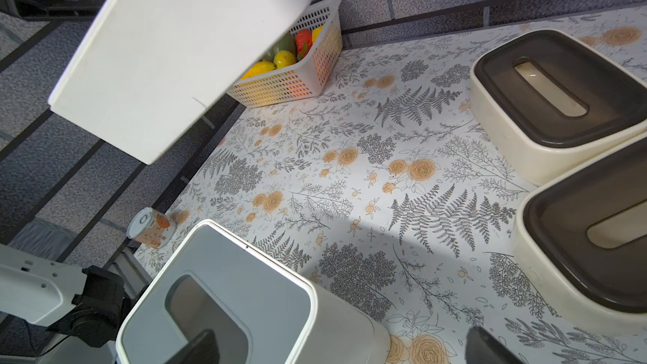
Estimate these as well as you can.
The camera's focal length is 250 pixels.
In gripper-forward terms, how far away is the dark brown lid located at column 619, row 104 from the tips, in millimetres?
Around 199 mm forward.
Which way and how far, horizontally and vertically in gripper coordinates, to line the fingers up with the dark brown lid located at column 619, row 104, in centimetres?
It's 27.2 cm right and 5.6 cm up in the gripper's frame.
